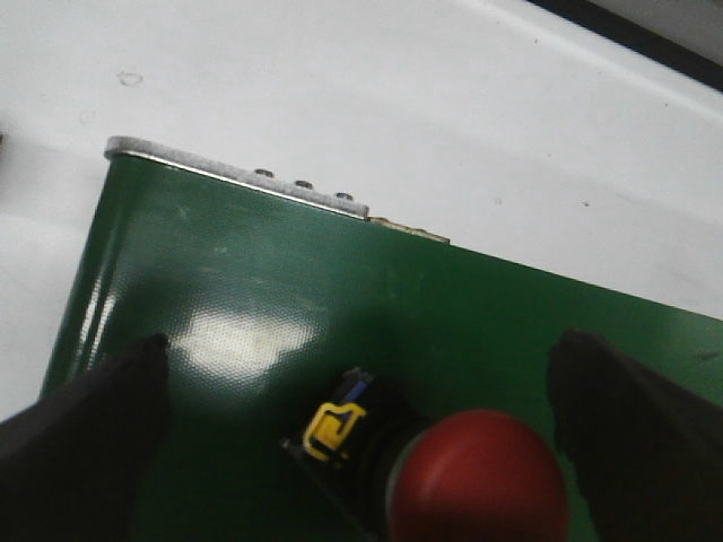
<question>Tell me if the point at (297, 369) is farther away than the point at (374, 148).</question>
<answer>no</answer>
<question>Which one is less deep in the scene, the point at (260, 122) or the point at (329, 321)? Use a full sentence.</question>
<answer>Looking at the point at (260, 122) and the point at (329, 321), the camera sits closer to the point at (329, 321).</answer>
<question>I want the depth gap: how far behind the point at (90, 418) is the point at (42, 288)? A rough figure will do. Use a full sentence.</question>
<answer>Seen from the camera, the point at (42, 288) lies further off than the point at (90, 418) by about 13 centimeters.</answer>
